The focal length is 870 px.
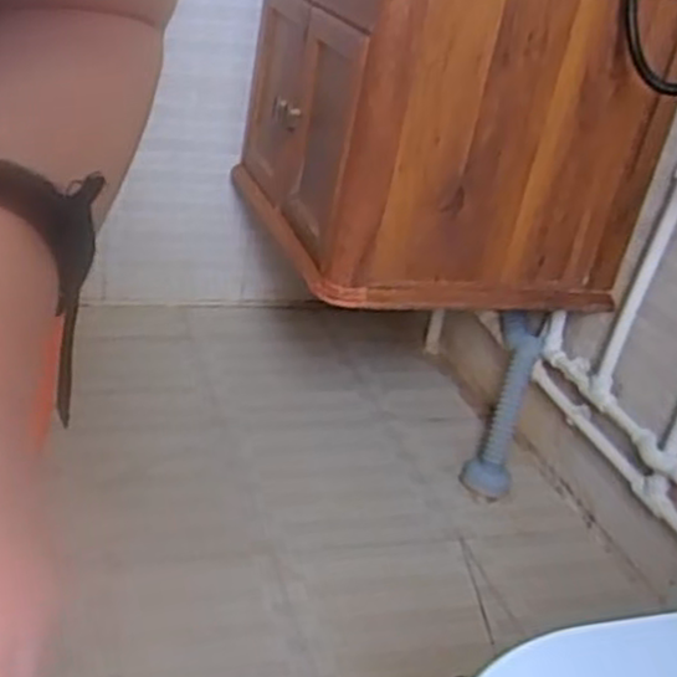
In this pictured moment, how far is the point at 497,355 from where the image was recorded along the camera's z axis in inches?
63.23

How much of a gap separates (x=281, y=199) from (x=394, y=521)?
52.0 centimetres

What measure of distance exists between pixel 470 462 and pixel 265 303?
1.887 feet

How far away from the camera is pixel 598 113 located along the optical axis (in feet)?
3.83

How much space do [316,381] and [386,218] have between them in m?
0.52

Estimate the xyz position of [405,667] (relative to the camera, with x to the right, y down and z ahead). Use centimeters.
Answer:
(7.3, 38.7, 106.9)

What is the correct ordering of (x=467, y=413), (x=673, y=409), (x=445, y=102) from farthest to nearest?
1. (x=467, y=413)
2. (x=673, y=409)
3. (x=445, y=102)

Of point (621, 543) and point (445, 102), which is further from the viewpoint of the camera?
point (621, 543)

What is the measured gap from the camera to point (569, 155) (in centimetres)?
119.1

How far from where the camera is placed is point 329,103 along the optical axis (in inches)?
46.99

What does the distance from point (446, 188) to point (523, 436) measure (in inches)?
21.23

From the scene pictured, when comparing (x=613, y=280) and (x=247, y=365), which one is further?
(x=247, y=365)

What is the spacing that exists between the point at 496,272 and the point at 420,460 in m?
0.36

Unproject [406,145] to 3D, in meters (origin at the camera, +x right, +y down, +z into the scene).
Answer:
(0.082, -0.243, 1.114)

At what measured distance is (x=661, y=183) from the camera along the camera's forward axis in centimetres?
121.8

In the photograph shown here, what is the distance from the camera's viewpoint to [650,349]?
1.25m

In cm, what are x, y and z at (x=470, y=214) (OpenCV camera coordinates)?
(16.8, -16.5, 118.5)

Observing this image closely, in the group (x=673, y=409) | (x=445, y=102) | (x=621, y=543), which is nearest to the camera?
(x=445, y=102)

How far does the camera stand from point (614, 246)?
1278 millimetres

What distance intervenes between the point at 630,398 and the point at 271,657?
0.60 m

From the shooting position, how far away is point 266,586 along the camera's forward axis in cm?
116.2

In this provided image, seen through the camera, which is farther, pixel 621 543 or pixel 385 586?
pixel 621 543

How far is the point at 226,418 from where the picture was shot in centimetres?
146.9
